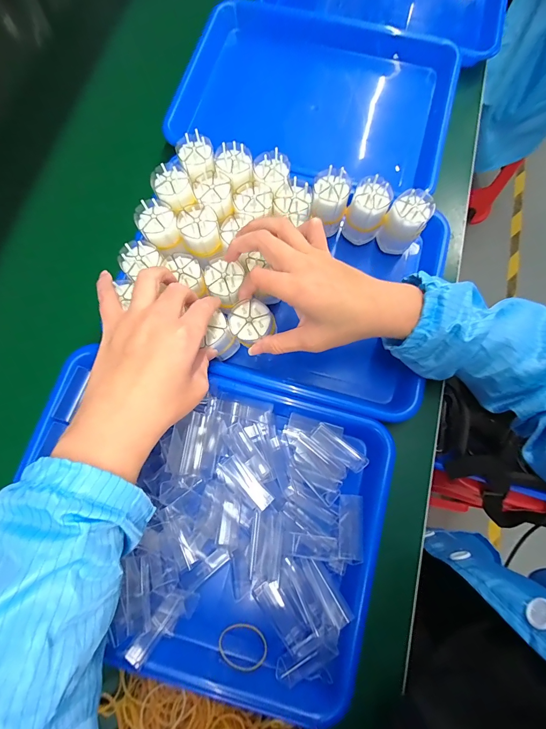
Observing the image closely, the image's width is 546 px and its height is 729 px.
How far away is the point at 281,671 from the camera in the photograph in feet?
0.909

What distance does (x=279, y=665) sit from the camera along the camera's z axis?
28.0cm

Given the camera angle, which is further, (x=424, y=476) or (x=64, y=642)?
(x=424, y=476)

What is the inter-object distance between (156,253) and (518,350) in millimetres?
334

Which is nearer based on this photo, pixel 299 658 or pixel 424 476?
pixel 299 658

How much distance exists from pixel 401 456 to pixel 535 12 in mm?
916

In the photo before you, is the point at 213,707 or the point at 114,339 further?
the point at 213,707

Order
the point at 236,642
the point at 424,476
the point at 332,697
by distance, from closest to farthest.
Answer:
the point at 332,697 < the point at 236,642 < the point at 424,476

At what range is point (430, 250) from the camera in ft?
1.206

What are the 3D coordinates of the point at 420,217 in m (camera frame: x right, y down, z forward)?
(0.146, -0.146, 0.323)

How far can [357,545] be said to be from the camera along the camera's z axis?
0.949 feet

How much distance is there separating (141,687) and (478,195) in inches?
58.44

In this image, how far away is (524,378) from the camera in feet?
0.921

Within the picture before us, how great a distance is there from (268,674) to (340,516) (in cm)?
14.2

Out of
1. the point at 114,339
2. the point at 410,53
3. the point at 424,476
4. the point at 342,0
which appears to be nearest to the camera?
the point at 114,339

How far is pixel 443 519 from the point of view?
1.049m

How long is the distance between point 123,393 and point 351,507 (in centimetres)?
22.3

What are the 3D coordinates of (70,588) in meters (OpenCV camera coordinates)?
(-0.104, 0.115, 0.168)

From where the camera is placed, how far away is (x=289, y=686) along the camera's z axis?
27.2cm

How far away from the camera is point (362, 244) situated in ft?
1.250

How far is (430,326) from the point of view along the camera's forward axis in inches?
10.22

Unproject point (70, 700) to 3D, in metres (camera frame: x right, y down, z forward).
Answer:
(-0.102, 0.169, 0.163)

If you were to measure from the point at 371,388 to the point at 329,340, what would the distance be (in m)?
0.102
